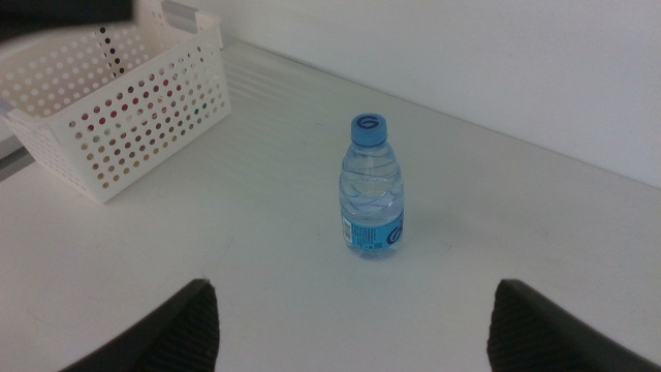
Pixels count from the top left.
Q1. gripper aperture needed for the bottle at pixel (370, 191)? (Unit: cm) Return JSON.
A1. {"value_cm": 6.2}

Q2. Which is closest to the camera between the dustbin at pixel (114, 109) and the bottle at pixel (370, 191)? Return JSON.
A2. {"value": "bottle"}

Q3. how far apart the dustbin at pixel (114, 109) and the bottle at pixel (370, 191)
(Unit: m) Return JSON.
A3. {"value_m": 0.313}

